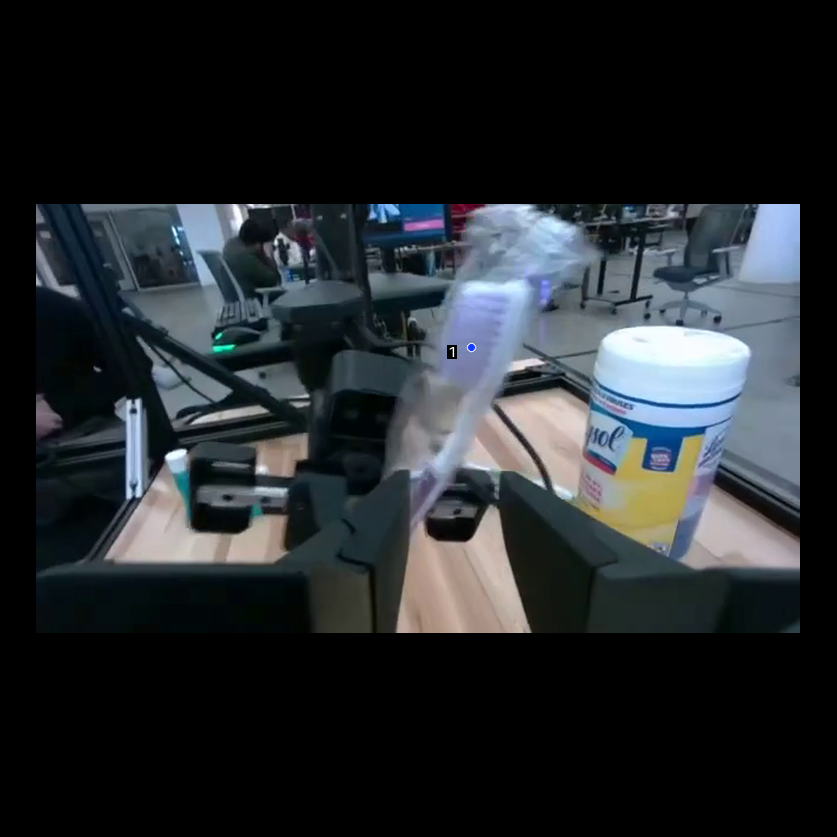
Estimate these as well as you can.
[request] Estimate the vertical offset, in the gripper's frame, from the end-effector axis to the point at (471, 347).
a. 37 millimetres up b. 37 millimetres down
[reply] a
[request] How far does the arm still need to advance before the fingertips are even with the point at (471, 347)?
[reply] 10 millimetres
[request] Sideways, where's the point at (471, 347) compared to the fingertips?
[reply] 4 millimetres right
